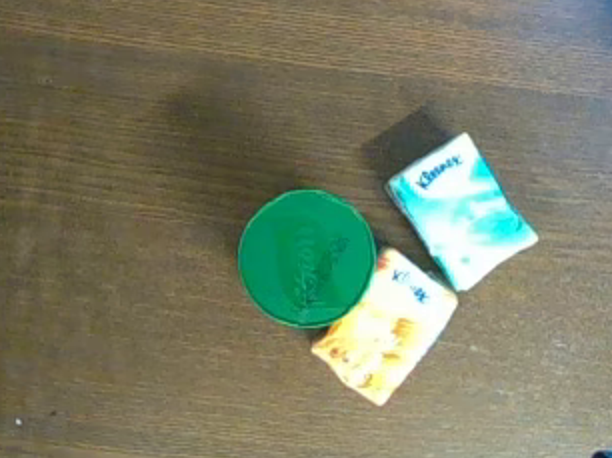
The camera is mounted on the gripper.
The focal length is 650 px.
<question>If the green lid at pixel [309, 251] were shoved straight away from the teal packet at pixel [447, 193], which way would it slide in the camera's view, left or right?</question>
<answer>Left.</answer>
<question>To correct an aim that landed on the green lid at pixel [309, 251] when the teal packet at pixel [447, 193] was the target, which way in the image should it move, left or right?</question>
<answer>Right.</answer>
